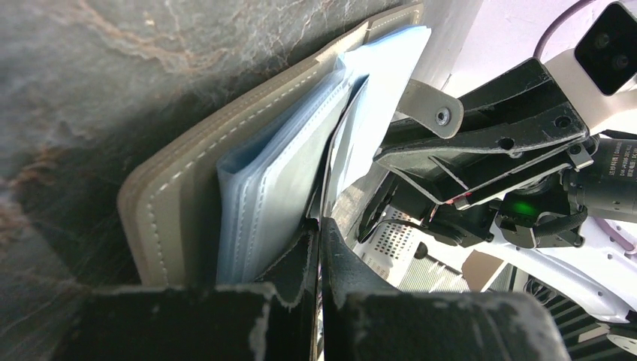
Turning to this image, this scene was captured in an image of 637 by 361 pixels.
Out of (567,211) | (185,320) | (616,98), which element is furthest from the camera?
(567,211)

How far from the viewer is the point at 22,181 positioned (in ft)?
0.14

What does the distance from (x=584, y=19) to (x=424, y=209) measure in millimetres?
385

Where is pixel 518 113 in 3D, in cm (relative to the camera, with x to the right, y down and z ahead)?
(12.9, -4.5, 21.3)

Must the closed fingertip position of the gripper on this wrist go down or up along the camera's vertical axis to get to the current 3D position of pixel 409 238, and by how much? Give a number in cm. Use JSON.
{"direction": "down", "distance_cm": 12.4}

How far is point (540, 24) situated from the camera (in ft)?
1.72

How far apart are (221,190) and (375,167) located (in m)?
0.26

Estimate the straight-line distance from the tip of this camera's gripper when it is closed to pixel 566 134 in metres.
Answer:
0.16

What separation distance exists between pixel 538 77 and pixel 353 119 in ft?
0.48

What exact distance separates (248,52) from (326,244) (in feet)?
0.20

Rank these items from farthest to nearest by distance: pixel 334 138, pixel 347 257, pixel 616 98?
1. pixel 616 98
2. pixel 334 138
3. pixel 347 257

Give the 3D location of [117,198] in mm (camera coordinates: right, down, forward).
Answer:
(-34, 3, 54)

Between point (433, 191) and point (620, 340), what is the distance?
1.290 feet

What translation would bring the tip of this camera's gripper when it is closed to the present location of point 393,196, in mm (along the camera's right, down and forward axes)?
(104, 4, 329)

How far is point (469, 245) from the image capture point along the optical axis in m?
0.44

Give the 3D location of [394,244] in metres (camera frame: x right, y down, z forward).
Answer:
(0.178, 0.157, 0.814)

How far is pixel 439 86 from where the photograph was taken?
1.777 ft

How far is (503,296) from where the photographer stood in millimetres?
33

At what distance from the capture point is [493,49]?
0.58 m

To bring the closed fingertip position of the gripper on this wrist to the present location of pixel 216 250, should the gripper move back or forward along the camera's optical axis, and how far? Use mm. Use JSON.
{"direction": "back", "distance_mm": 65}

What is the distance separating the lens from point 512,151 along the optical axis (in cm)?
19.7

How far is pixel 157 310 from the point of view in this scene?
0.104 feet

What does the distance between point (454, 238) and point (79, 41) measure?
0.46 metres

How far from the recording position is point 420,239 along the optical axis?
81.3 centimetres

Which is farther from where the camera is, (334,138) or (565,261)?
(565,261)

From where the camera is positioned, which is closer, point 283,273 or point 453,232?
point 283,273

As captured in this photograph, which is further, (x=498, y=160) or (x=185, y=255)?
(x=498, y=160)
